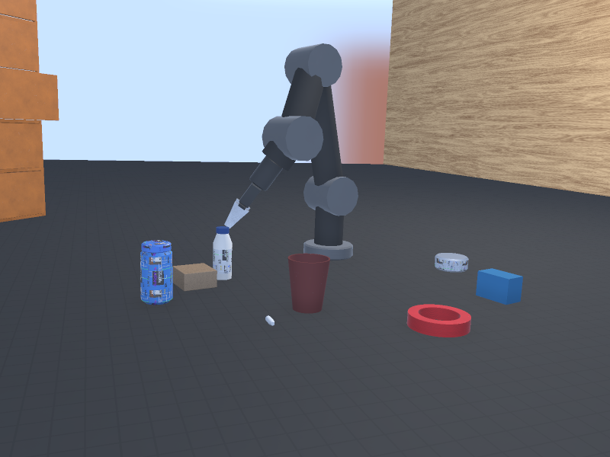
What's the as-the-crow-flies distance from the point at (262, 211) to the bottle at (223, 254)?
~3.7 feet.
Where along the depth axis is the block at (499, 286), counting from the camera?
~3.9 feet.
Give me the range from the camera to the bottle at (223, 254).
~4.2 feet.
